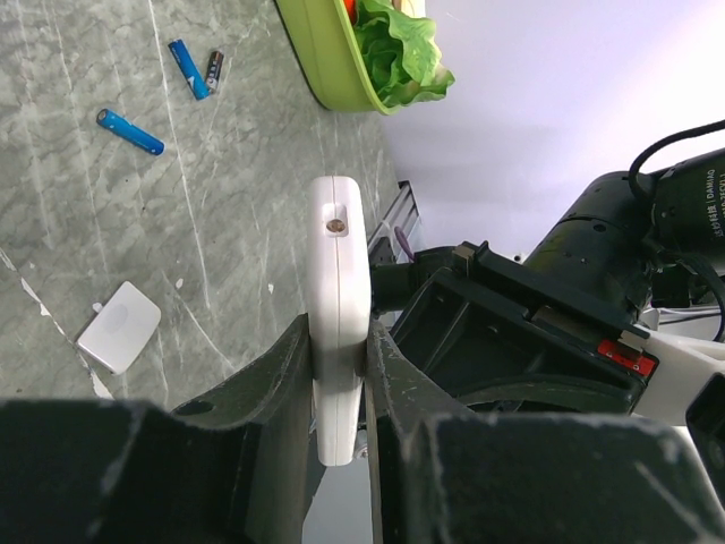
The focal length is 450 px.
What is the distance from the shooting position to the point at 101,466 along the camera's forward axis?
0.104 ft

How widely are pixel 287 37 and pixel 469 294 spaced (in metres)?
0.413

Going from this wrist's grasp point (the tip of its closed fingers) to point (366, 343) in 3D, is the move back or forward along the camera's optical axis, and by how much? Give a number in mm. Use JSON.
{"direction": "back", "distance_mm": 28}

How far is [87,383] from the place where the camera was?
247mm

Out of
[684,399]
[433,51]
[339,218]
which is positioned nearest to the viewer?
[339,218]

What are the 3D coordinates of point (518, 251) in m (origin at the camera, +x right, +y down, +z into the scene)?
(0.290, -0.044, 0.818)

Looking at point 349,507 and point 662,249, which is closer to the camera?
point 662,249

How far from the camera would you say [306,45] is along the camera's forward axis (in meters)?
0.480

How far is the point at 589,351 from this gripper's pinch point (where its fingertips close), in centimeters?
10.4

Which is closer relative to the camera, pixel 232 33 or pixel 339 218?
pixel 339 218

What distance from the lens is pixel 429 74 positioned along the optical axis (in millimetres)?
512

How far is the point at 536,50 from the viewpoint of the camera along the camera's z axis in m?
0.640

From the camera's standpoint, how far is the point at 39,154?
236mm

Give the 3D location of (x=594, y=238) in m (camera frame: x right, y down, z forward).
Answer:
(0.119, -0.018, 0.224)

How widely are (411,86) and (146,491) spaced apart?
0.536 meters

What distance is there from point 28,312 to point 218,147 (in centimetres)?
19.5

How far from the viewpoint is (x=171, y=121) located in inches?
12.70

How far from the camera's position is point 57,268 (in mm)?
239

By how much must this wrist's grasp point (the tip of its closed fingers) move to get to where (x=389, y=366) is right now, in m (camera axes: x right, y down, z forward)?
(0.012, 0.003, -0.049)

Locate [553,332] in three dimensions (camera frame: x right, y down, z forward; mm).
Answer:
(81, 24, 186)

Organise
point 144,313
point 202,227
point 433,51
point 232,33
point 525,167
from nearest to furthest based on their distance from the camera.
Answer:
point 144,313, point 202,227, point 232,33, point 433,51, point 525,167

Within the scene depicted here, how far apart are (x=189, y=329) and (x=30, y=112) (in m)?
0.160

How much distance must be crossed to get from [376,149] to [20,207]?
0.537m

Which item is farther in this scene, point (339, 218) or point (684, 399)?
point (684, 399)

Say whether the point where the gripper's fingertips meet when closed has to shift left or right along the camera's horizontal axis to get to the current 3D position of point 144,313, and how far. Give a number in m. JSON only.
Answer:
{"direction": "left", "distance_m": 0.131}

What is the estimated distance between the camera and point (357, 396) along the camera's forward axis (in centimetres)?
14.0

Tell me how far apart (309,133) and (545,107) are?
39.1 cm
